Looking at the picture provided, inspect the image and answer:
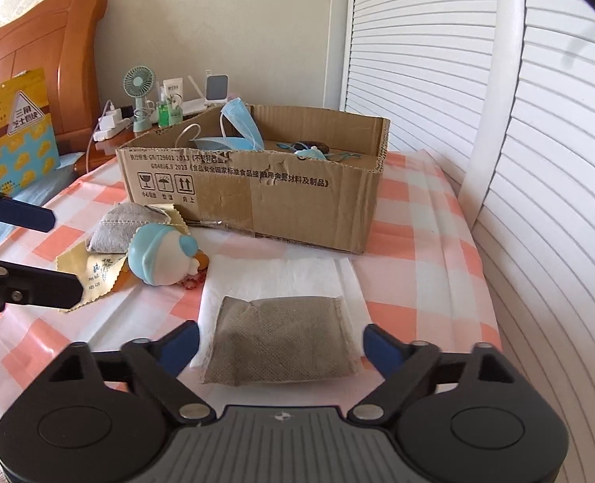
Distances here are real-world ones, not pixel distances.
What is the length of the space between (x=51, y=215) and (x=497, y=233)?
1.531ft

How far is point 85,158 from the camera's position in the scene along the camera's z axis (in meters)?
0.625

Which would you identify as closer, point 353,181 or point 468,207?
point 353,181

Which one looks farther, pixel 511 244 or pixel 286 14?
pixel 286 14

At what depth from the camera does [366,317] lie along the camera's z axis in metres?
0.190

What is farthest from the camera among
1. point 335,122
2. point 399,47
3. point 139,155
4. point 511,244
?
point 399,47

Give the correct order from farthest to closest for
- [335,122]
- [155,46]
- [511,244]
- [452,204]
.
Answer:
[155,46] > [335,122] > [452,204] > [511,244]

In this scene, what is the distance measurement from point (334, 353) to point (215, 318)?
0.270ft

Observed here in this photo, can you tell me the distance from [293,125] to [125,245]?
31.7 cm

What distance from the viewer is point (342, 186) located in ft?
0.692

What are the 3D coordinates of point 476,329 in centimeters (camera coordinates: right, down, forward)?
(13.5, 6.3, 18.3)

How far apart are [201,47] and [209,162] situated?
89.6 centimetres

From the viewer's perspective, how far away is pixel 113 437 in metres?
0.038

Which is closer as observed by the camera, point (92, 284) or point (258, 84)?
point (92, 284)

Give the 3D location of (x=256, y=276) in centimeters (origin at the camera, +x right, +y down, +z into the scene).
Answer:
(-3.2, 2.7, 22.3)

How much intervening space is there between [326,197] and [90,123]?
90.7 centimetres

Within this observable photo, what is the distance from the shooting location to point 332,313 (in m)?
0.173

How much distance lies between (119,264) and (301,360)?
0.529 ft

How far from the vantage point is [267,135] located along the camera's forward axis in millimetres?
458

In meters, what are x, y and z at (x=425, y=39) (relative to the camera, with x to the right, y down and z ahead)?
(0.259, -0.405, 0.443)

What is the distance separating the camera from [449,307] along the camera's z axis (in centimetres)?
20.2

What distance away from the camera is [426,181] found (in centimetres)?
39.3

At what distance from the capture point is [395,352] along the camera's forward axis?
4.01 inches
